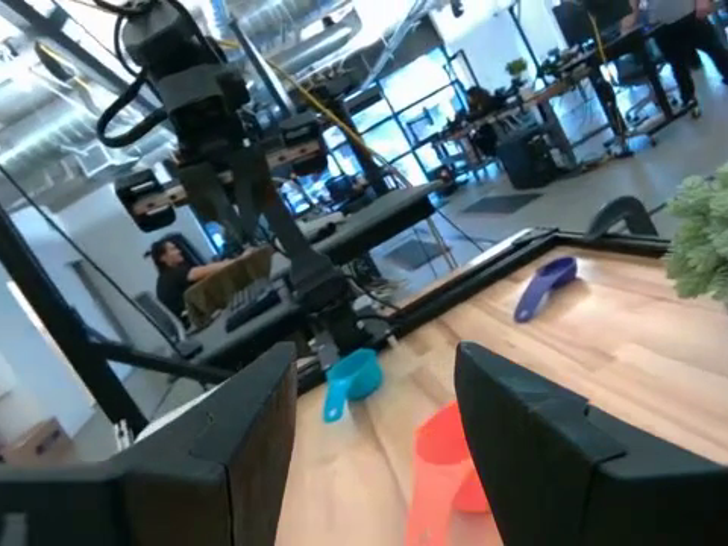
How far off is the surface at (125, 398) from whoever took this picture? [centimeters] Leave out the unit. 72.9
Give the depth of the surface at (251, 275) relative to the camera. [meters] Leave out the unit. 1.722
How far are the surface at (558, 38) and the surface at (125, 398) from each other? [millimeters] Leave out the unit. 5461
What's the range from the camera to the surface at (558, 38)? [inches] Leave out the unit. 196.8
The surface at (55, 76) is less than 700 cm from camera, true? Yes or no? yes
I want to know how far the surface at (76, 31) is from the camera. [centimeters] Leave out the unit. 348.0
